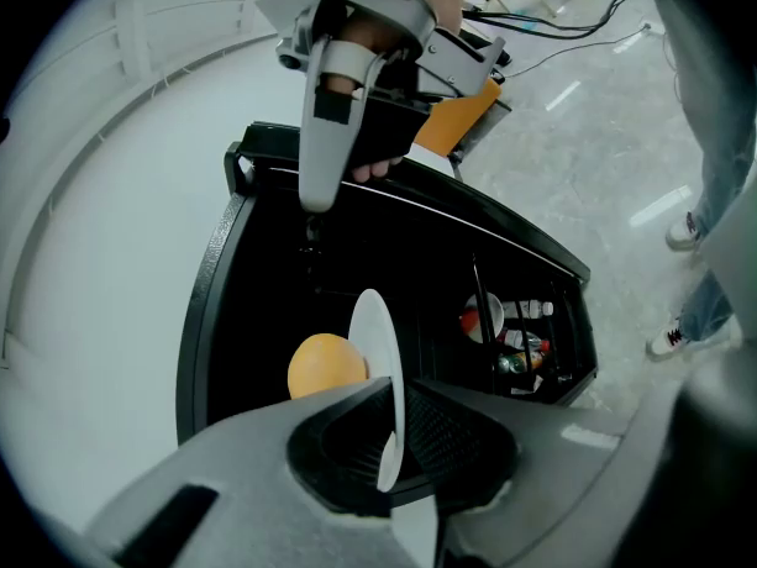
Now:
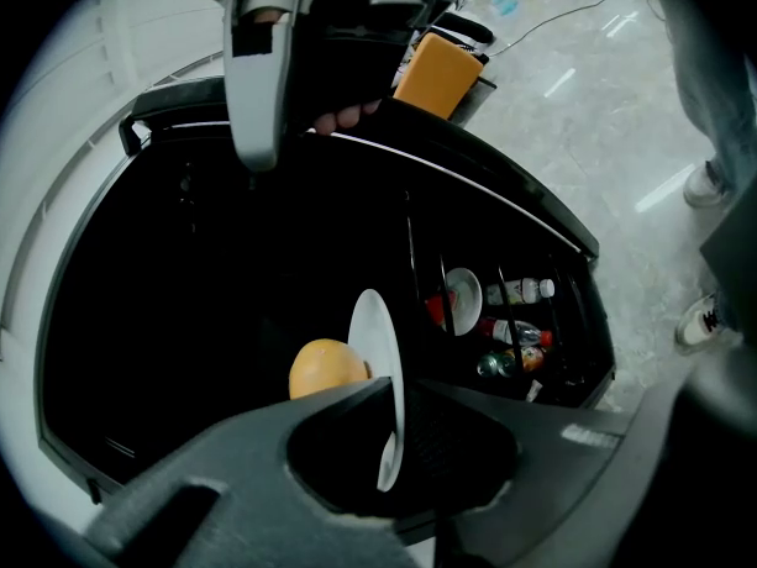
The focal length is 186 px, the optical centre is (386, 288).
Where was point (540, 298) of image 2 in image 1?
[542, 315]
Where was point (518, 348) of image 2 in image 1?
[529, 352]
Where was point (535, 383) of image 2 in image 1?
[538, 377]
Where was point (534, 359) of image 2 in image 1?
[535, 361]
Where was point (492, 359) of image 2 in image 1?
[505, 360]
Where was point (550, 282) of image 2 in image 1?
[550, 304]
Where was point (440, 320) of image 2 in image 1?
[468, 331]
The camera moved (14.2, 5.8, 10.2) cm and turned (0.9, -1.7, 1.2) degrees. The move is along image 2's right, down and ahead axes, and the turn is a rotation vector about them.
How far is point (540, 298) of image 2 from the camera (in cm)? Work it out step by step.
Same point in image 1: (542, 315)
Lens distortion: too large to triangulate
Estimated depth ~ 35.6 cm
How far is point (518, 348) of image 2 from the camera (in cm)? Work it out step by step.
Same point in image 1: (529, 352)
Lens distortion: too large to triangulate
Estimated depth ~ 24.7 cm
